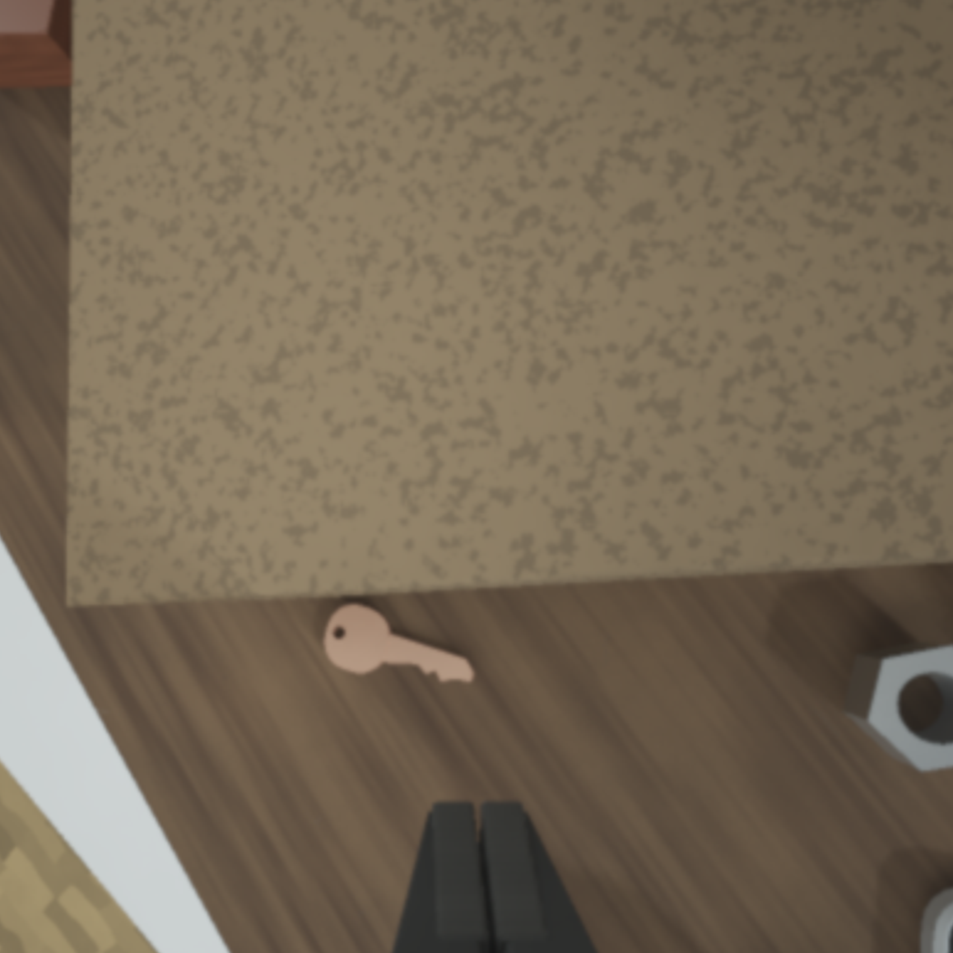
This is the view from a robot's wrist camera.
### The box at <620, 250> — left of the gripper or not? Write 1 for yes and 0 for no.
0

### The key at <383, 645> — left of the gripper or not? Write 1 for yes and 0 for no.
1

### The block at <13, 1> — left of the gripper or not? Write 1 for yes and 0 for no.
1

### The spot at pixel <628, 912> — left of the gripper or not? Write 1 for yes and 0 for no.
0

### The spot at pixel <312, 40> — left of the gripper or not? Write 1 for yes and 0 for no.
1

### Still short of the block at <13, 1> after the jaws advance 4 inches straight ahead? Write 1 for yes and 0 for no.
1

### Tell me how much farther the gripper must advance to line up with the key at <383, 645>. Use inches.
3.0 inches

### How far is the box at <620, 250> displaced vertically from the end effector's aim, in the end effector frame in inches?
up by 3.7 inches

